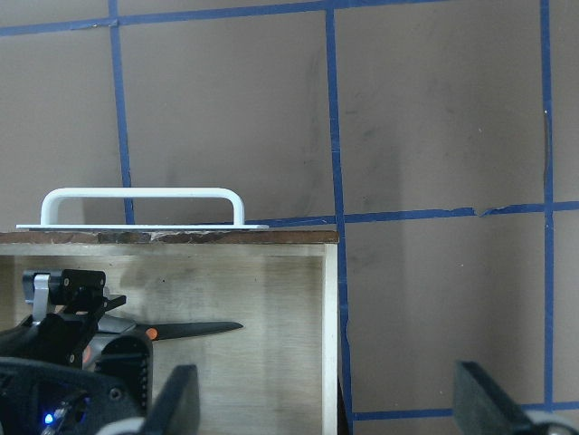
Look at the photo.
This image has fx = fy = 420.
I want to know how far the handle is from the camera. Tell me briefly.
Close to 34.8 cm.

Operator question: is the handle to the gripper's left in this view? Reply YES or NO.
YES

